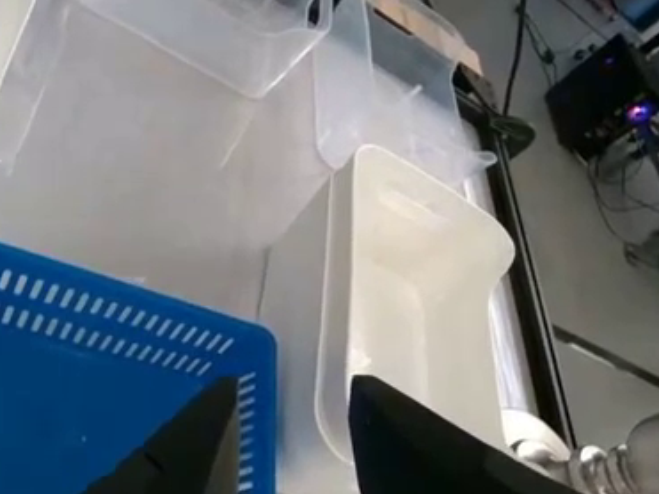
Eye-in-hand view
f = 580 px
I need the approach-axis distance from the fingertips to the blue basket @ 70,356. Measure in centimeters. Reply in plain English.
Roughly 17.0 cm ahead of the tips.
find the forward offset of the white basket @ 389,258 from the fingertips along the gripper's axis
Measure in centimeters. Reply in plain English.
31.7 cm from the fingertips.
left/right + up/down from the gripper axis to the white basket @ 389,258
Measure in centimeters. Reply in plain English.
Shift 8.9 cm to the right and 5.9 cm down.
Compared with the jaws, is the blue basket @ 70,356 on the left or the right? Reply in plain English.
I'd say left.
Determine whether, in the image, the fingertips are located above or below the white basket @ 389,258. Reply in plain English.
The fingertips appear below the white basket @ 389,258 in the image.
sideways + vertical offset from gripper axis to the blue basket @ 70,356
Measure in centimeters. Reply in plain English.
The in-plane displacement from the gripper axis to the blue basket @ 70,356 amounts to 10.4 cm to the left and 7.0 cm down.
